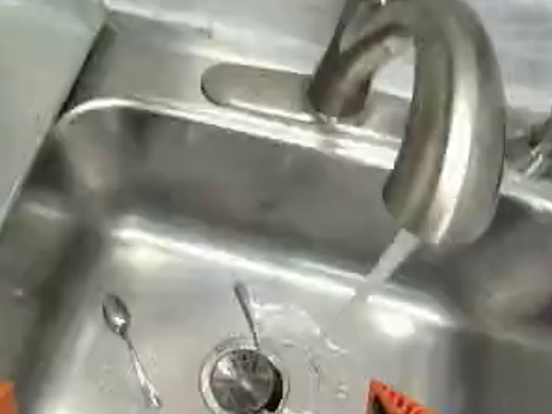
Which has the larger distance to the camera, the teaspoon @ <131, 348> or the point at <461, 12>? Probably the teaspoon @ <131, 348>.
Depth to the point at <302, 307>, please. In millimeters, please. Around 596 millimeters.
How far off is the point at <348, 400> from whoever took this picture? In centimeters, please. Looks like 55.5 centimeters.
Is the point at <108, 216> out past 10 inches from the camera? Yes.
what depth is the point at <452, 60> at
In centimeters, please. It's about 23.7 centimeters away.
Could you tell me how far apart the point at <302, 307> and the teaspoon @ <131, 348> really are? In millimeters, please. Close to 234 millimeters.
